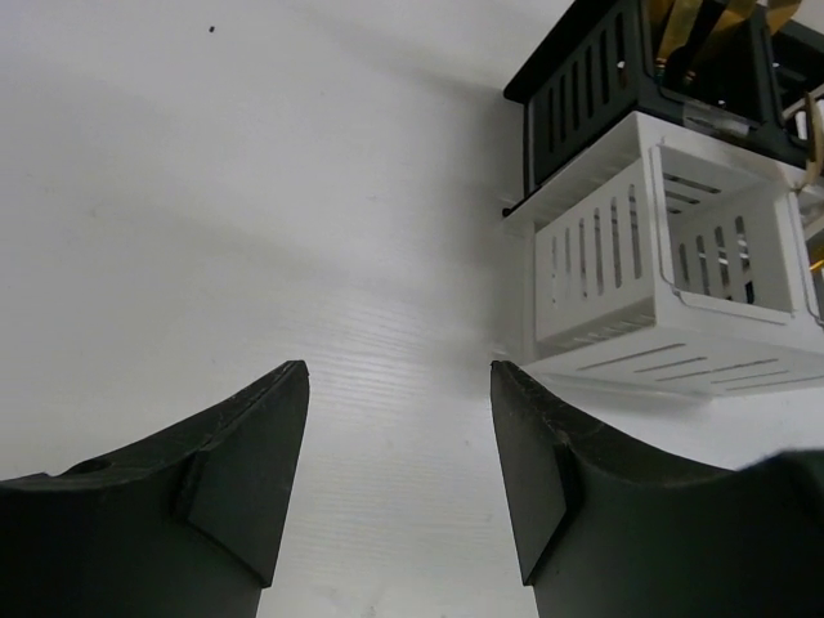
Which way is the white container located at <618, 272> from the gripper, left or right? Right
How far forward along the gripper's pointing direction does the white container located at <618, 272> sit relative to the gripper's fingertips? 93 mm
